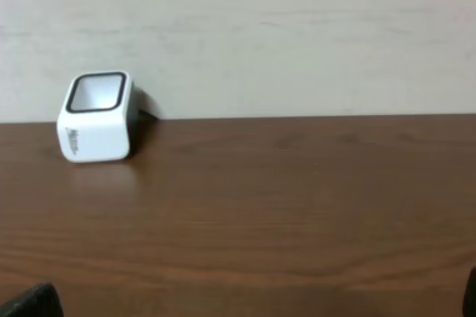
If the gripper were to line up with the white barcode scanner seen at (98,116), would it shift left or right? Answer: Left.
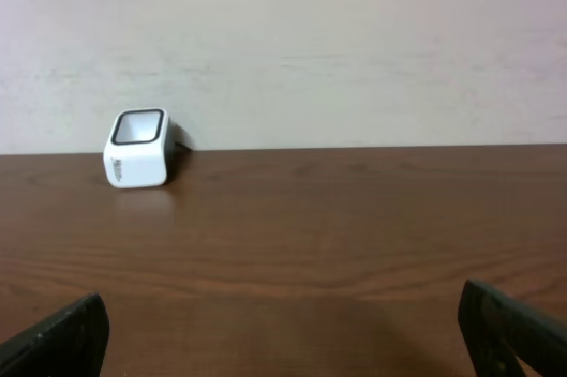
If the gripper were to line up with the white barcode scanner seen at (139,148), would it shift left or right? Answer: Left.
